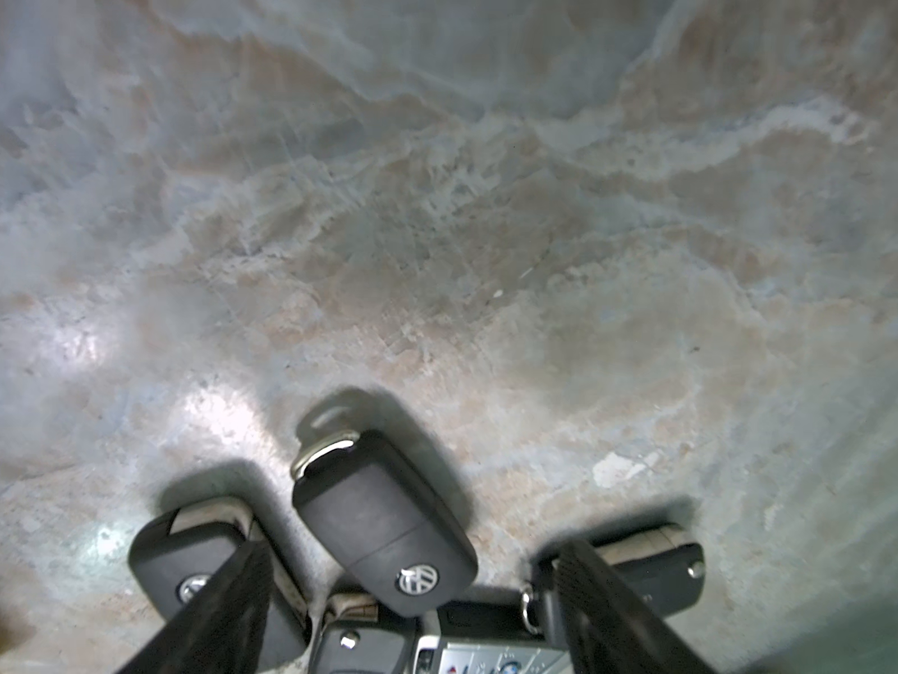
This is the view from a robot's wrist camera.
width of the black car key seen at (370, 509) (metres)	0.034
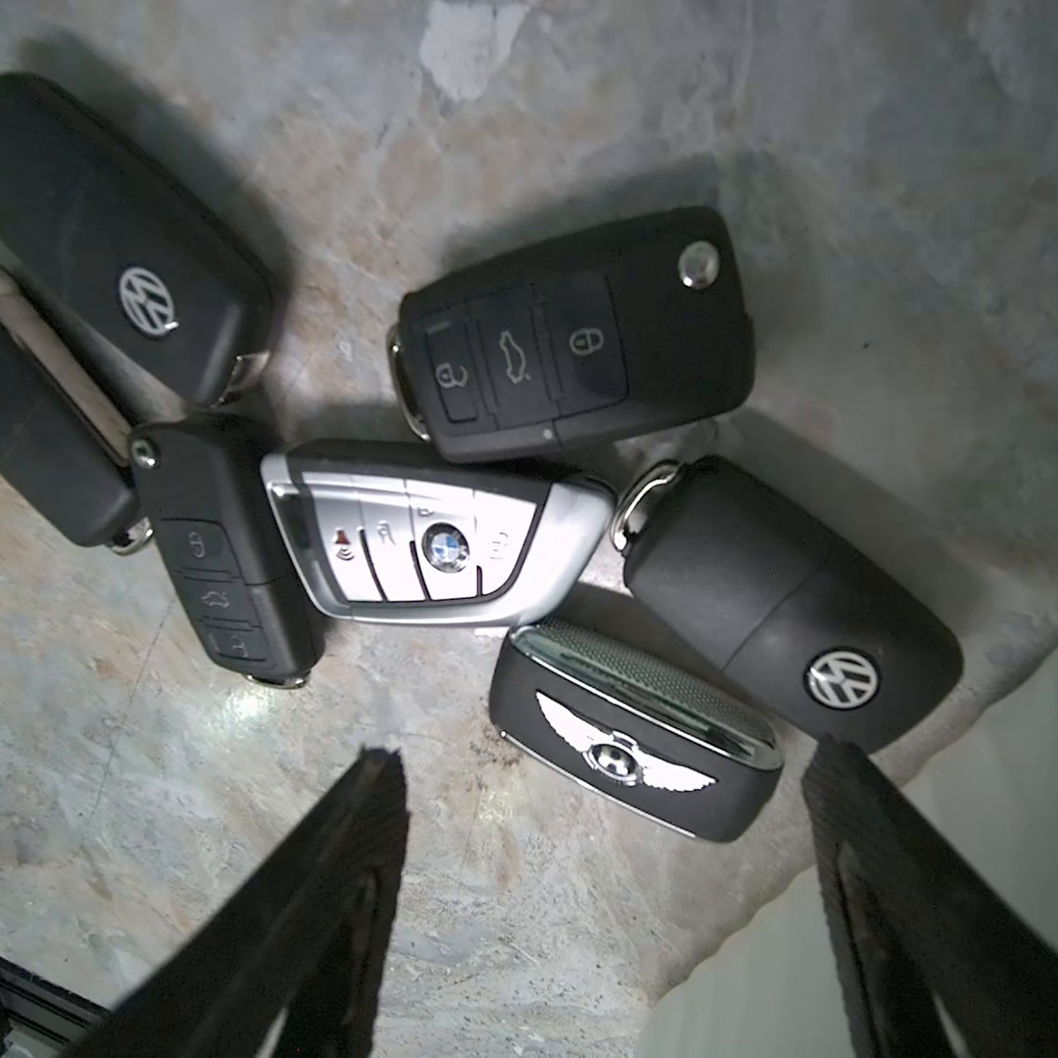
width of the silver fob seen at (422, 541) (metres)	0.035
